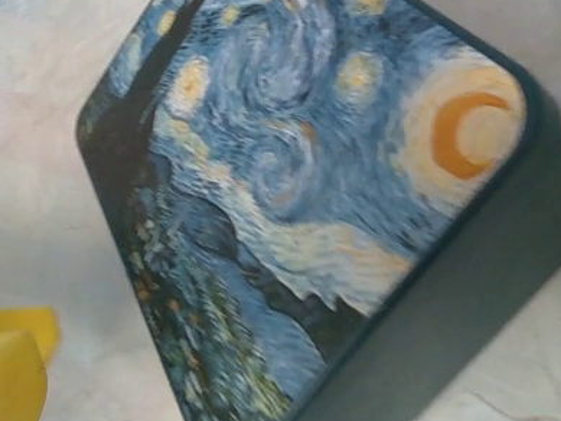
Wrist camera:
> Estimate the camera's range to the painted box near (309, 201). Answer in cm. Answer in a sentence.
The painted box near (309, 201) sits about 14.9 centimeters away.
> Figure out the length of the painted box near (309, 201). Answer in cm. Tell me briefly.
Best guess, 18.4 centimeters.
